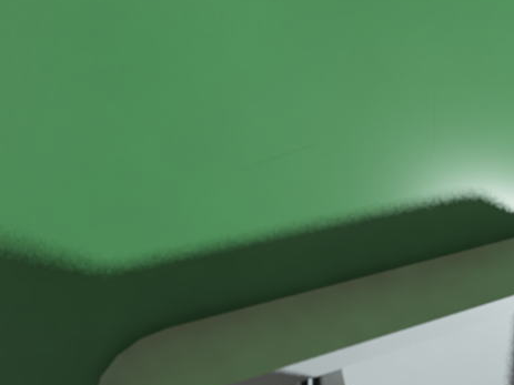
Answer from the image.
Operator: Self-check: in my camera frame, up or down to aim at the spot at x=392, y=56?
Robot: up
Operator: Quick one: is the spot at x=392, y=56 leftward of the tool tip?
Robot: no
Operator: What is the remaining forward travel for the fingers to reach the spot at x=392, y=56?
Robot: 1.5 cm
